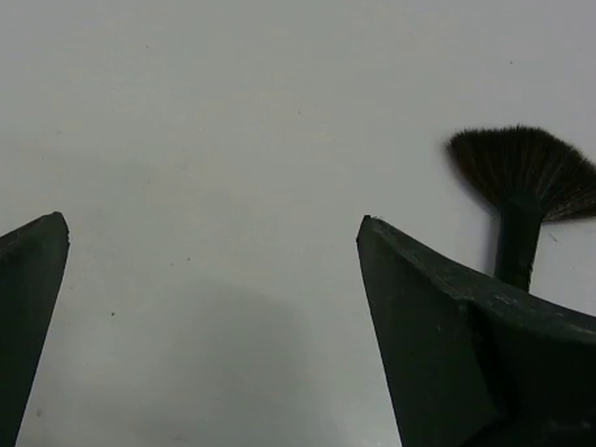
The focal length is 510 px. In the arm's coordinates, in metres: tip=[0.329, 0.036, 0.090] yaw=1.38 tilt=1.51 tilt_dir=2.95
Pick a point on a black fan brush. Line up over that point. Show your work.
Black fan brush: pixel (535, 176)
Spot straight below the gripper: (226, 326)
Error right in the image ~ 0.149 m
Error up in the image ~ 0.065 m
Image right, in the arm's axes = (cos(yaw), sin(yaw)) = (cos(1.38), sin(1.38)) = (0.190, 0.982)
Image up, in the arm's axes = (-sin(yaw), cos(yaw)) = (-0.982, 0.190)
Move = error right * image right + error up * image up = 0.149 * (0.190, 0.982) + 0.065 * (-0.982, 0.190) = (-0.036, 0.159) m
New position = tip + move = (0.329, 0.036) + (-0.036, 0.159) = (0.293, 0.195) m
Distance to move = sqrt((-0.036)**2 + 0.159**2) = 0.163 m
Lined up already (within 0.02 m)? 0.163 >= 0.02, so no
